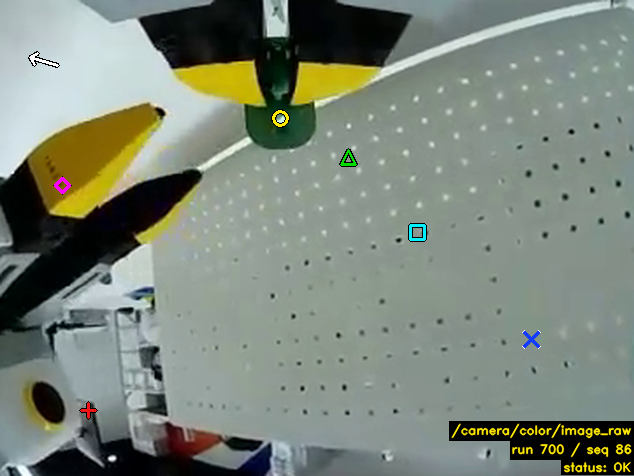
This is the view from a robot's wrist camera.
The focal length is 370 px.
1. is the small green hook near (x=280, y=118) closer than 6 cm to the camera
No.
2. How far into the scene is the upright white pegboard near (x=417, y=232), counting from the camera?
Roughly 32.2 cm.
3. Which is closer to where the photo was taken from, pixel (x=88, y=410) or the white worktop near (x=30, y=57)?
The white worktop near (x=30, y=57).
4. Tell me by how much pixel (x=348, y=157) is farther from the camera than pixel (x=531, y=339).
Roughly 12.0 cm.
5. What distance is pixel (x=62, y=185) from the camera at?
Roughly 9.7 cm.
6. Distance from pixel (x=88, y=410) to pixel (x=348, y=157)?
Roughly 197.0 cm.
